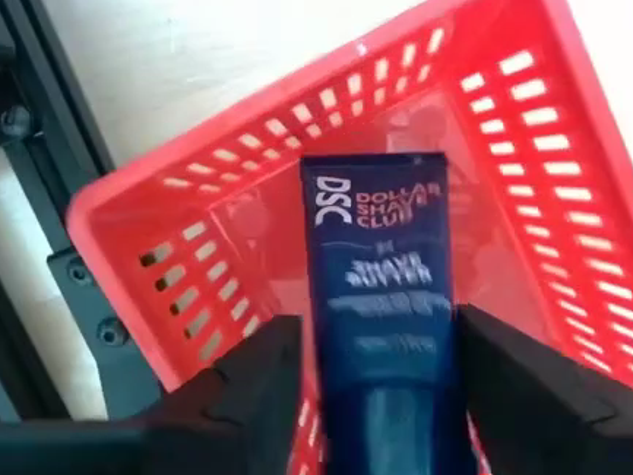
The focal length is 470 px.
Guess how far the spot at (560, 396) is from the lens.
A: 3 cm
B: 6 cm

B

I need the actual distance from the spot at (464, 231) to the spot at (241, 320), not the on-screen one.
A: 2 cm
B: 4 cm
C: 8 cm
D: 16 cm

C

Order the spot at (600, 436) and the spot at (322, 73) by distance to the camera: which is closest?
A: the spot at (322, 73)
B: the spot at (600, 436)

B

